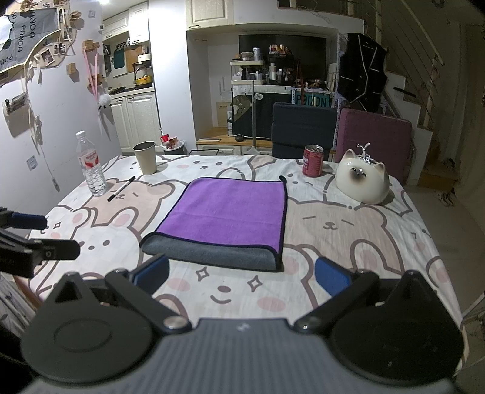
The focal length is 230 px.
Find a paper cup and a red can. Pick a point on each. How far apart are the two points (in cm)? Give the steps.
Paper cup: at (144, 151), depth ≈ 68.2 cm
Red can: at (314, 152), depth ≈ 64.8 cm
Offset in the image plane ≈ 54.4 cm
Depth offset = 68.2 - 64.8 = 3.4 cm
Distance = √(offset in the image plane² + depth offset²) = √(54.4² + 3.4²) = 54.5 cm
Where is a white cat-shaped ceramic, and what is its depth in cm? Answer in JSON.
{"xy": [361, 178], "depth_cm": 55.1}
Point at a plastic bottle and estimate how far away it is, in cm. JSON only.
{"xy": [88, 158], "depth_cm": 56.4}
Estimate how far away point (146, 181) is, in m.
0.709
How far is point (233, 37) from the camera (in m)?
2.005
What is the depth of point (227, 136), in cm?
243.6
